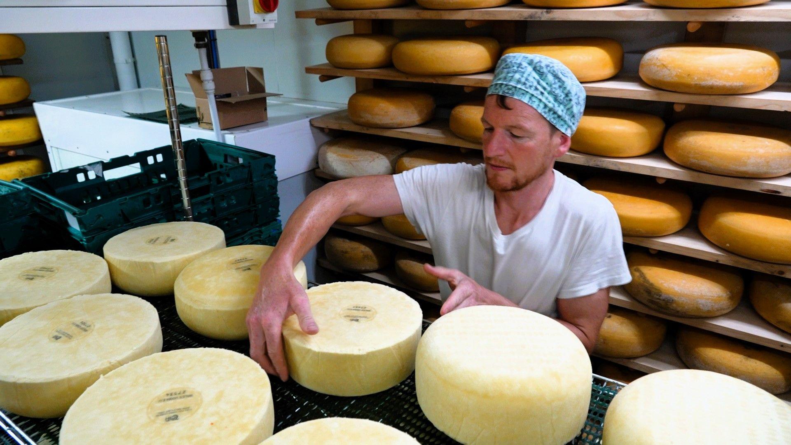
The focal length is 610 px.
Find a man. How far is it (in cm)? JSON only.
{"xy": [478, 218], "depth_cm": 135.8}
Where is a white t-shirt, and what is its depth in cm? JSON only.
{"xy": [526, 252], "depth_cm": 130.5}
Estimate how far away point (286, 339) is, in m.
0.889
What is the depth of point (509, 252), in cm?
131.8
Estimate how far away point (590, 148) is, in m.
1.685
